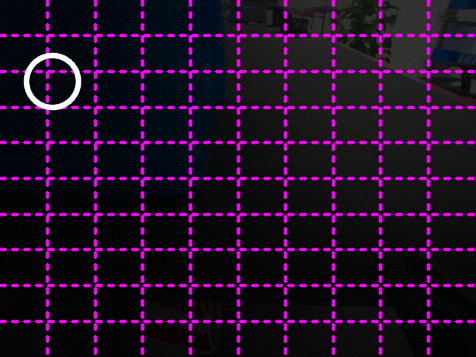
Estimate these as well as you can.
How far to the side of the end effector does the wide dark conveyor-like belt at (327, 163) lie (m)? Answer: 0.075 m to the right
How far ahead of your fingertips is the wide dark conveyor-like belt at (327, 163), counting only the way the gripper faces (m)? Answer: 0.203 m
